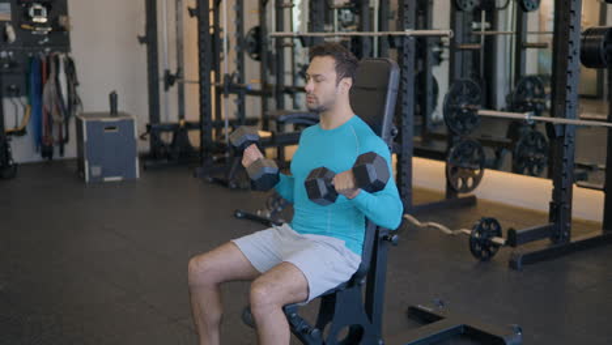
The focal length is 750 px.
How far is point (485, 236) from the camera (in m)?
3.41
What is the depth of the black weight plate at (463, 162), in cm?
450.8
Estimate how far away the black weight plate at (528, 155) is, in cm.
464.1
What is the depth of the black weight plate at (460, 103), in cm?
437.5
